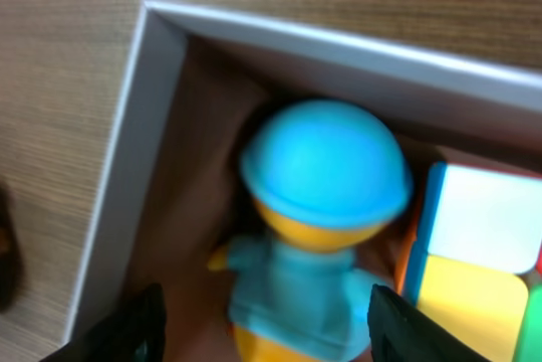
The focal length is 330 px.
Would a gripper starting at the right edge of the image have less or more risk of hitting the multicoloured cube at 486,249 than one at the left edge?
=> more
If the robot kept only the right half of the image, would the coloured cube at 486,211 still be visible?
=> yes
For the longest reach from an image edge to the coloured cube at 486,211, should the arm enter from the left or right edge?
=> left
